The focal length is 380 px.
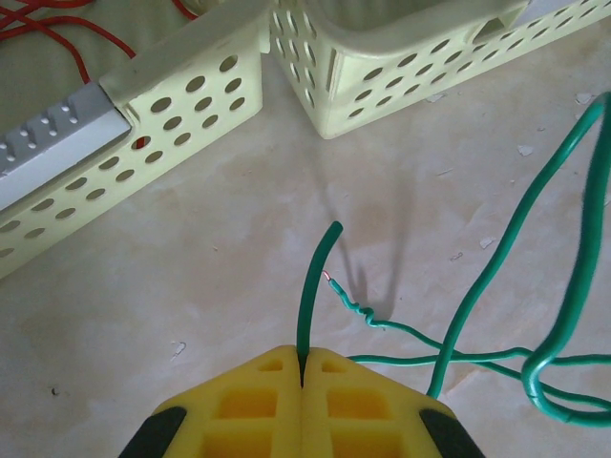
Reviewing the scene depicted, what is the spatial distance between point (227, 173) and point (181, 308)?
6.9 centimetres

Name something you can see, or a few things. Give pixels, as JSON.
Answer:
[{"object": "green cable", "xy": [317, 272]}]

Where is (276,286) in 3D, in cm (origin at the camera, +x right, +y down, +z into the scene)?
(-1.1, 2.6, 17.6)

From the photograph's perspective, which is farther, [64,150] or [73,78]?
[73,78]

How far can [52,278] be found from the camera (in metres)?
0.174

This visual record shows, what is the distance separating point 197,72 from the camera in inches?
5.11

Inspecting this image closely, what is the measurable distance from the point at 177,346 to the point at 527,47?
0.228 metres

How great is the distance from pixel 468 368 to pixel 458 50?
0.455 ft

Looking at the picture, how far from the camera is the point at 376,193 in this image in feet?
0.612

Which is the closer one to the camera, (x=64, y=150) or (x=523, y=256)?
(x=64, y=150)

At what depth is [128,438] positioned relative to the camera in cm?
16.1

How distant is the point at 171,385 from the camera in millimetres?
166

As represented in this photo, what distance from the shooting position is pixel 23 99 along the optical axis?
19.0 centimetres

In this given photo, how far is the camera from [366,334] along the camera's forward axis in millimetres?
173

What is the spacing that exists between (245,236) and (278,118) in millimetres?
63

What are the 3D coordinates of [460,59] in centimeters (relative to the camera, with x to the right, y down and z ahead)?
(7.2, -7.6, 16.5)

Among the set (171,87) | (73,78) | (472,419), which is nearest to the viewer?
(171,87)

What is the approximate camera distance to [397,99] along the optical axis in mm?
176
